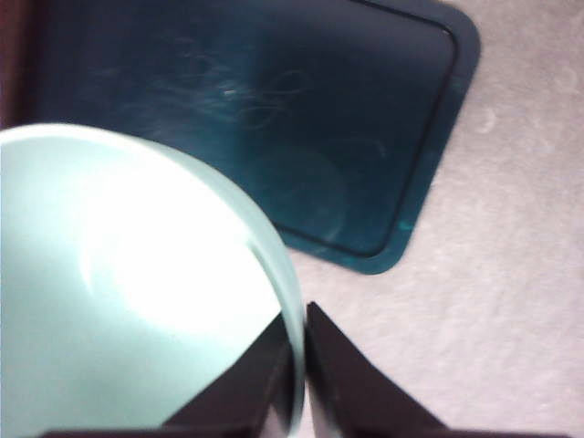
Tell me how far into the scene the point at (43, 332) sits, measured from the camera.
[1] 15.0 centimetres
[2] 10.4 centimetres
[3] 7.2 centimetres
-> [1] 15.0 centimetres
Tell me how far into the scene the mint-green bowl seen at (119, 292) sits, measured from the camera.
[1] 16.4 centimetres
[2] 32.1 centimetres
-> [1] 16.4 centimetres
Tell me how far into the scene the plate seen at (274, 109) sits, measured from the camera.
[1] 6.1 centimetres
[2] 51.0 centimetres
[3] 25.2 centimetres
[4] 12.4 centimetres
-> [3] 25.2 centimetres
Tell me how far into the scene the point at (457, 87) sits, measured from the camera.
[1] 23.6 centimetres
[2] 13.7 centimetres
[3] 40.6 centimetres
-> [1] 23.6 centimetres
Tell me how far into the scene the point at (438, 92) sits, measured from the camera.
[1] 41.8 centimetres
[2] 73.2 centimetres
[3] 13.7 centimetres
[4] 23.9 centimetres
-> [4] 23.9 centimetres
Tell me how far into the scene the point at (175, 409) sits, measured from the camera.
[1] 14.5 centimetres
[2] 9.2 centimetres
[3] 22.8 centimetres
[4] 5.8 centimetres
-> [1] 14.5 centimetres
